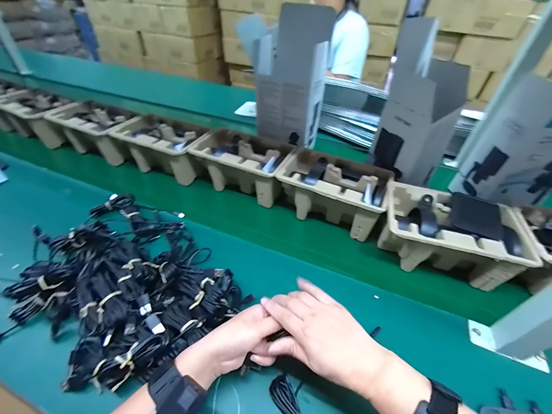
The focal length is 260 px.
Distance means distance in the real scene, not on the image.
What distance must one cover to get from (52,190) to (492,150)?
3.447ft

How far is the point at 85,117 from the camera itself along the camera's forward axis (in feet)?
2.476

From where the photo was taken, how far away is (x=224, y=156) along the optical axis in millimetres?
580

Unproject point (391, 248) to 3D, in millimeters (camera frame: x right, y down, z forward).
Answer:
(235, 84, 518)

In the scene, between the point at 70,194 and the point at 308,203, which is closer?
the point at 308,203

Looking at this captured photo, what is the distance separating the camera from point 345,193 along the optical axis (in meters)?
0.502

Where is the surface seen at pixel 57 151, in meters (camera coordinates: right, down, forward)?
(-0.682, -0.173, 0.799)

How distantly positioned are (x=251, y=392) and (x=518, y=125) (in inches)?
26.82

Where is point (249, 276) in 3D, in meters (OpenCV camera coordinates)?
(-0.056, 0.146, 0.539)

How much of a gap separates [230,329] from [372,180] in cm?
40.4

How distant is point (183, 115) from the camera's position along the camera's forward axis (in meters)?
1.495

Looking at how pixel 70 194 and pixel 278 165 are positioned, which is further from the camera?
pixel 70 194

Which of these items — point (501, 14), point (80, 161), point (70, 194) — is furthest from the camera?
point (501, 14)

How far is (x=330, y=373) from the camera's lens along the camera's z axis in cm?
26.8

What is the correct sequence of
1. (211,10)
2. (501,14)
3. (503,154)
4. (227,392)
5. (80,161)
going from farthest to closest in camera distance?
(211,10) > (501,14) > (80,161) > (503,154) > (227,392)

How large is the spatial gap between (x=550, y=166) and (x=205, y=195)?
768mm

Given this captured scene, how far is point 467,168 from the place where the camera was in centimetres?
63.4

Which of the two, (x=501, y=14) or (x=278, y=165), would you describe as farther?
(x=501, y=14)

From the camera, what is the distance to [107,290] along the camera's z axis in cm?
38.5

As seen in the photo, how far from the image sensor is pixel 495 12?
1.398 meters

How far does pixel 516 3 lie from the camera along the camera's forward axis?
1.343 m

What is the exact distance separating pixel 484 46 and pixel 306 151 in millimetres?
1629
